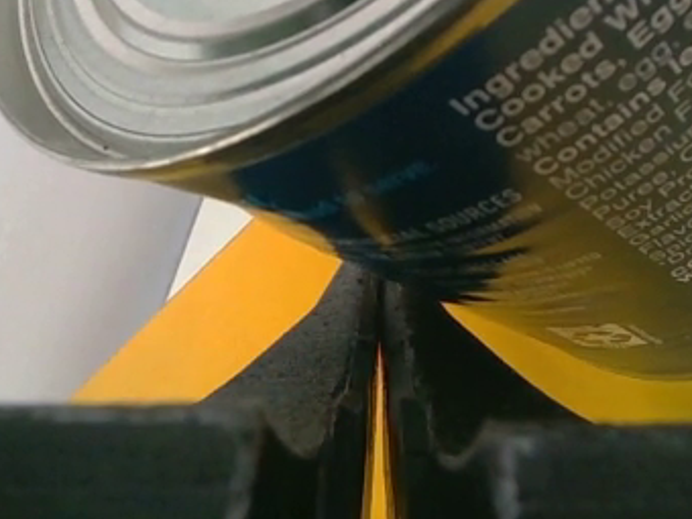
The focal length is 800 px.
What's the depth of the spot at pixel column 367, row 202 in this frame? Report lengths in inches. 3 inches
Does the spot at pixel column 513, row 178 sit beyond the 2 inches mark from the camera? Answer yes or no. yes
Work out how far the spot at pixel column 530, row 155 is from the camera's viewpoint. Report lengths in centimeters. 7 centimeters
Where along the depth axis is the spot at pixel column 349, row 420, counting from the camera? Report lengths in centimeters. 7 centimeters
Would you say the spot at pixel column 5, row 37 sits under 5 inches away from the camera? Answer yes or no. yes
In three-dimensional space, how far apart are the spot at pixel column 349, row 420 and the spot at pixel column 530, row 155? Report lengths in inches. 1 inch
